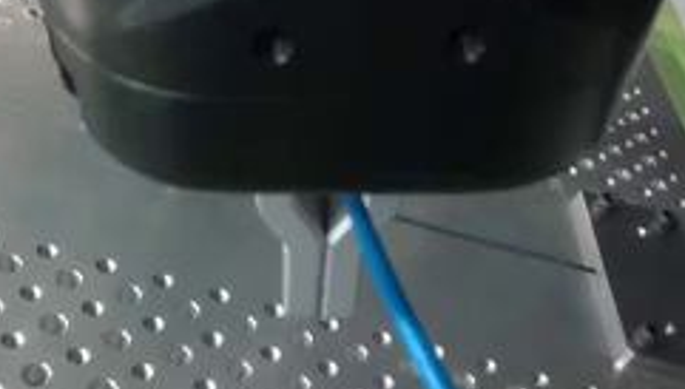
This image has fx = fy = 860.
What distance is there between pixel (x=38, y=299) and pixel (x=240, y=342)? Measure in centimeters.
6.6 cm or so.
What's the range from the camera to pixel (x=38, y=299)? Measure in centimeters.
About 26.3 cm.
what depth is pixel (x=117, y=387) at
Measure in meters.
Roughly 0.250 m from the viewpoint.
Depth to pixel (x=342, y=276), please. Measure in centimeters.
Approximately 15.7 cm.
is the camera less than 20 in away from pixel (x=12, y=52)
yep
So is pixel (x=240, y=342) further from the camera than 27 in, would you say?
nope
